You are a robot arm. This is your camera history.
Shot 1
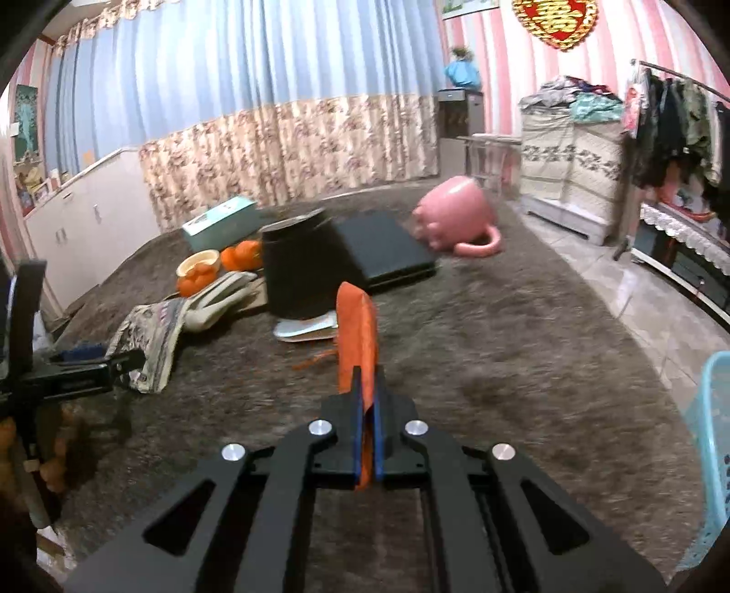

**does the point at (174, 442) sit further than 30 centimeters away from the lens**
no

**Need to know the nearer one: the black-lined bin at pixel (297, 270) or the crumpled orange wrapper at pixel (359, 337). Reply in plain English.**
The crumpled orange wrapper is in front.

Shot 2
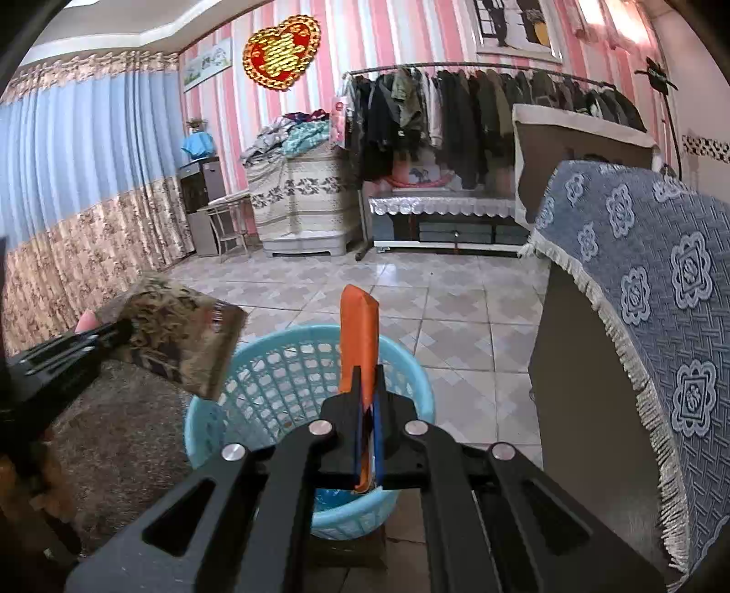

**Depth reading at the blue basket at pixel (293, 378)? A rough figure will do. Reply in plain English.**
Estimated at 37 centimeters.

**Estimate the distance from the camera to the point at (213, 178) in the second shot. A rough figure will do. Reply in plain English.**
Around 235 centimeters.

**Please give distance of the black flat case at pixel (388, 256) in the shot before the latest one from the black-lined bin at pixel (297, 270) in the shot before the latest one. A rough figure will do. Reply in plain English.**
Estimated: 10 centimeters.

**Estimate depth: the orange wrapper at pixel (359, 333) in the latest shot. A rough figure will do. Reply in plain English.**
The camera is 13 centimeters from the orange wrapper at pixel (359, 333) in the latest shot.

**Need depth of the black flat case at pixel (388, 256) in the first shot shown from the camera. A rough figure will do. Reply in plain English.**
Estimated at 27 centimeters.

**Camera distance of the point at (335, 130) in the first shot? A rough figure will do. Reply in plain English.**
218 centimeters, roughly.

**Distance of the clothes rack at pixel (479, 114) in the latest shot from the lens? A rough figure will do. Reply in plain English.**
Approximately 130 centimeters.

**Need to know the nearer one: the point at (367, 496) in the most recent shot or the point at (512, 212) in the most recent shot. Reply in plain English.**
The nearer one is the point at (367, 496) in the most recent shot.

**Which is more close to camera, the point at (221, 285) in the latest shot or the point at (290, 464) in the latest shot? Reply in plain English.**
The nearer one is the point at (290, 464) in the latest shot.

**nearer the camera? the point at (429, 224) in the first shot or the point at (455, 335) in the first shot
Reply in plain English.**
The point at (455, 335) in the first shot, by the look of it.

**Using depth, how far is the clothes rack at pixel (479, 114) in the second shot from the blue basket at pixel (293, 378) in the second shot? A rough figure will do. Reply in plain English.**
I'd say 171 centimeters.

